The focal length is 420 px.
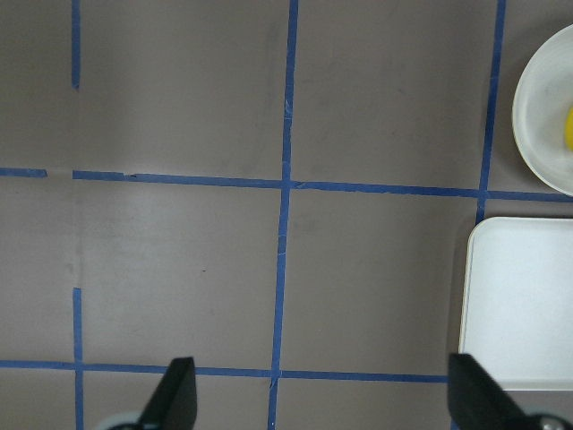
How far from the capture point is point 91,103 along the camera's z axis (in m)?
0.478

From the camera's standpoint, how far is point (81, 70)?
47.3 cm

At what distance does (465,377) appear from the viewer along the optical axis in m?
0.131

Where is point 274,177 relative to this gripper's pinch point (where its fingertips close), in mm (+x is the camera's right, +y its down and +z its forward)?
(-28, -102, 335)

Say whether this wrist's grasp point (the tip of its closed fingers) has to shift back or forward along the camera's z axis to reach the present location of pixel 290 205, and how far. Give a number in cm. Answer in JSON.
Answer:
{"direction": "forward", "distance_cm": 34.0}

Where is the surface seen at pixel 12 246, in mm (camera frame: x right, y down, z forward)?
(-332, 38, 498)

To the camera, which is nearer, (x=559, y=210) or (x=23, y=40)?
(x=23, y=40)

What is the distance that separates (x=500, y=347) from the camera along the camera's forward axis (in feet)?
1.734

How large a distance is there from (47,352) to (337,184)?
0.415 meters

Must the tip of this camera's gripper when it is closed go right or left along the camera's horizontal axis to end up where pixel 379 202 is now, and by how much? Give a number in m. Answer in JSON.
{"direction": "right", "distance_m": 0.098}

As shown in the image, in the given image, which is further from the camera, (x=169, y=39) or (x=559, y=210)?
(x=559, y=210)

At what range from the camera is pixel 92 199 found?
19.42 inches

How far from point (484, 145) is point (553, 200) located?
11.1cm

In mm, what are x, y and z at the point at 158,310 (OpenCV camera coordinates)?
(-161, 118, 514)

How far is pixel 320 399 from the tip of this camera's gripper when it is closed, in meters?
0.417

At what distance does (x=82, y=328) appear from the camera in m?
0.515

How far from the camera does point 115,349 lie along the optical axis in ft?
1.705

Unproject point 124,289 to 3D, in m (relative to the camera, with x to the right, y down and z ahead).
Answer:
(-0.200, 0.091, 0.509)

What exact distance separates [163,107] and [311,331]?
1.061ft

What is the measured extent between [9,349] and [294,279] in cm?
36.6

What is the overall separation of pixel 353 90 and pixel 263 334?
316 mm

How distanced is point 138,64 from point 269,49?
15.1 cm

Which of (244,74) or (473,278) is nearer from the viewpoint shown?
(244,74)

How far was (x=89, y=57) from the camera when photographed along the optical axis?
1.545ft

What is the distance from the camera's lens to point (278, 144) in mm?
490
